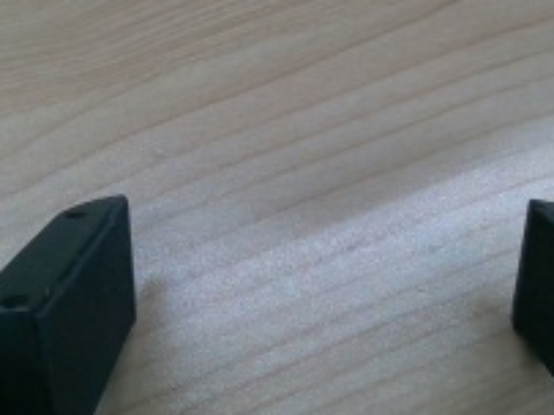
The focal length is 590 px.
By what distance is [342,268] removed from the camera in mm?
111

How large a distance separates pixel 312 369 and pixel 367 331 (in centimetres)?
1.2

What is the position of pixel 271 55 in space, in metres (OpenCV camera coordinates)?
(-0.001, -0.035, 0.136)

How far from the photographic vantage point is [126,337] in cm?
10.5

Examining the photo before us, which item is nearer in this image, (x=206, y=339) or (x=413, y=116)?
(x=206, y=339)

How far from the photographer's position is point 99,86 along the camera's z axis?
0.13 m

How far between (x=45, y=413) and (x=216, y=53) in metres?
0.09

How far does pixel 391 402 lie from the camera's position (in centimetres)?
10.0

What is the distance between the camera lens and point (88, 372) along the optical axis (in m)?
0.08

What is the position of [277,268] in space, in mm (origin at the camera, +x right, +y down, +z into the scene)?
(0, 11, 111)

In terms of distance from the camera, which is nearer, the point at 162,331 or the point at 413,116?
the point at 162,331

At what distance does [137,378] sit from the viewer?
0.10 meters

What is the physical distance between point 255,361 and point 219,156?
43 millimetres

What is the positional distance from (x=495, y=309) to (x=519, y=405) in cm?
1.7

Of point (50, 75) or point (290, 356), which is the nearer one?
point (290, 356)

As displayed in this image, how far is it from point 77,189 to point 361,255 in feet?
0.19

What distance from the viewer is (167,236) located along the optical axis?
11.4 cm

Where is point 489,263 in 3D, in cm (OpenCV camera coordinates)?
(4.0, 1.1, 11.2)

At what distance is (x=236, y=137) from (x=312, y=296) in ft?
0.12

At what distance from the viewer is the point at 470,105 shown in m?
0.13

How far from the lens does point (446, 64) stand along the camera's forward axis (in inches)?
5.34
